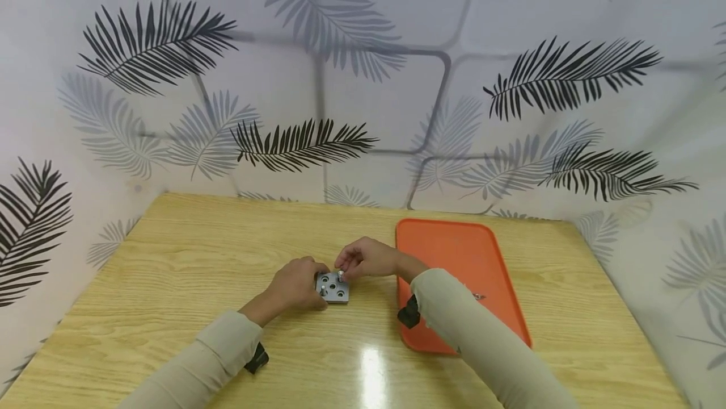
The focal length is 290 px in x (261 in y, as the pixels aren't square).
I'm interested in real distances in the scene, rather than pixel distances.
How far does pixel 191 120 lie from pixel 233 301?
1.196ft

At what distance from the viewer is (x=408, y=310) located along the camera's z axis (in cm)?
42.7

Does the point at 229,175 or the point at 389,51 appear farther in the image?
the point at 229,175

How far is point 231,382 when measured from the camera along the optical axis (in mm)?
429

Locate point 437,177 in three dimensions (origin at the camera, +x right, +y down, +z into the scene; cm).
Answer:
(15.8, -6.4, 61.2)

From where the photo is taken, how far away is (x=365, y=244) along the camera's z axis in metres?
0.487

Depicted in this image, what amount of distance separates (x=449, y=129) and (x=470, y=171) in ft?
0.414

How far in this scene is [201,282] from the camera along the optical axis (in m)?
0.543

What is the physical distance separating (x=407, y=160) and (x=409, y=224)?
16.9cm

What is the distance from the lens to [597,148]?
1.721ft

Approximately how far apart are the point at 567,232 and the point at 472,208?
23.4cm

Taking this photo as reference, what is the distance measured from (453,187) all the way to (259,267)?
44.2 cm

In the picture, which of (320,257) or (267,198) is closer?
(320,257)

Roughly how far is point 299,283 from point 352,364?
16.8cm

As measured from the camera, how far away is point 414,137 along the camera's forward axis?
0.528m

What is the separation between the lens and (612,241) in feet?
2.011

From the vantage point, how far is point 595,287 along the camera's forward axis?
0.588 meters

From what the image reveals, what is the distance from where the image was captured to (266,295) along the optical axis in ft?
1.375

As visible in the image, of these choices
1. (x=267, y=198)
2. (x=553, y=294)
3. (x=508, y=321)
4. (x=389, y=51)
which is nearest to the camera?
(x=389, y=51)

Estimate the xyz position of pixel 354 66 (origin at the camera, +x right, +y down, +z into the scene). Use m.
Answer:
(-0.010, -0.224, 0.427)

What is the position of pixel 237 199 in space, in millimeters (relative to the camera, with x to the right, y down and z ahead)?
(-296, -14, 698)

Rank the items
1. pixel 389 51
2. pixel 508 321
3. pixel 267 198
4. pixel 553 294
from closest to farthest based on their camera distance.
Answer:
pixel 389 51, pixel 508 321, pixel 553 294, pixel 267 198

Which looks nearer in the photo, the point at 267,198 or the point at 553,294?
the point at 553,294
